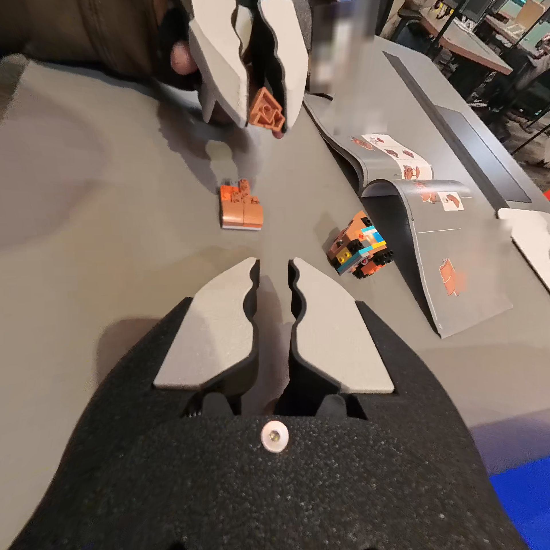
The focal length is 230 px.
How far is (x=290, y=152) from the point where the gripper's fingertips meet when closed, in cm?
17.8

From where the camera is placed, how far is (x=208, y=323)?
0.08 meters

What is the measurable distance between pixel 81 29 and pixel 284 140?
19.9cm

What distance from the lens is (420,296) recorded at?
0.731 feet

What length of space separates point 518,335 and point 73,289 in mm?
392

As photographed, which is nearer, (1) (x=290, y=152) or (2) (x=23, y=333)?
(2) (x=23, y=333)

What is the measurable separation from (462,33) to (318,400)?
312.1cm

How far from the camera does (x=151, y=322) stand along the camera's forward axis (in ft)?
0.48

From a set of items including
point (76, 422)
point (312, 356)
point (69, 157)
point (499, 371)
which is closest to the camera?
point (312, 356)

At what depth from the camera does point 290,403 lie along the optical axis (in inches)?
5.77

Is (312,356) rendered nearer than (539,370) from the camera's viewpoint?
Yes

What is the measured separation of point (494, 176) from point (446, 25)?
1.68 metres

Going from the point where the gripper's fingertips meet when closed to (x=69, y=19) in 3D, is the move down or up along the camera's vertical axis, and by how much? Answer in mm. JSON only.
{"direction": "up", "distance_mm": 206}

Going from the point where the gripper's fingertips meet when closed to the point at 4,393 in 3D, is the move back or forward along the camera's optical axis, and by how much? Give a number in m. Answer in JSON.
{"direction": "back", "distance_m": 0.032}

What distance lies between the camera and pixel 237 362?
0.227 feet

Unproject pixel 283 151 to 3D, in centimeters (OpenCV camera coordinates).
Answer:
(0.9, -13.9, 26.0)

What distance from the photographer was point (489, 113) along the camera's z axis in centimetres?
307.7

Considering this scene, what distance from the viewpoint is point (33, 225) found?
0.490 feet

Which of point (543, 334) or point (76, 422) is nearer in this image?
point (76, 422)

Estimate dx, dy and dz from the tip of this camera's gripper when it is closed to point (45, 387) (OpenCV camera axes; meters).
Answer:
(-0.117, 0.066, -0.027)

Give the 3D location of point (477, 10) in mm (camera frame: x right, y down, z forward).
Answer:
(1106, -1443, 1260)

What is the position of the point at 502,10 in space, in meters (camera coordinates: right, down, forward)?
(3.446, -4.011, 3.503)

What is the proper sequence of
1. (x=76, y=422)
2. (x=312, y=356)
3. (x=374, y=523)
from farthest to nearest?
(x=76, y=422), (x=312, y=356), (x=374, y=523)

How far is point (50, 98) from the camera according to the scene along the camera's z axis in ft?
0.65

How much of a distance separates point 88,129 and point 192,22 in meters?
0.13

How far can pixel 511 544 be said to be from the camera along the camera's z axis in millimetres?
40

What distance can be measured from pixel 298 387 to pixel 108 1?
0.32 meters
